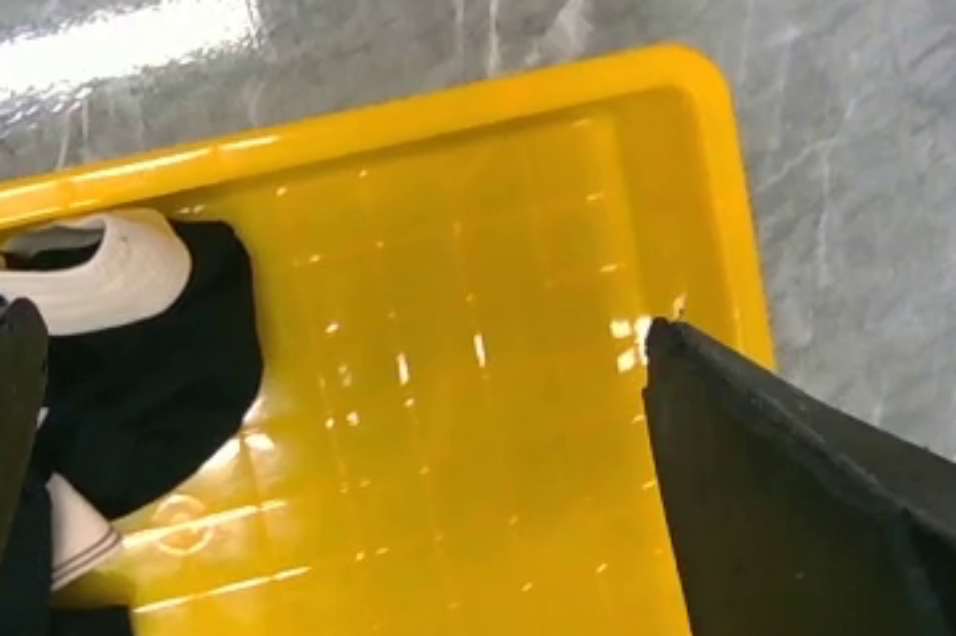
Question for the scene: gripper goes 0.17 m ahead in its facing direction — is the underwear seen at x=163, y=371 still beyond it? (yes/no)
No
How far laterally do the gripper fingers have to travel to be aligned with the underwear seen at x=163, y=371, in m? Just the number. Count left as positive.
0.058
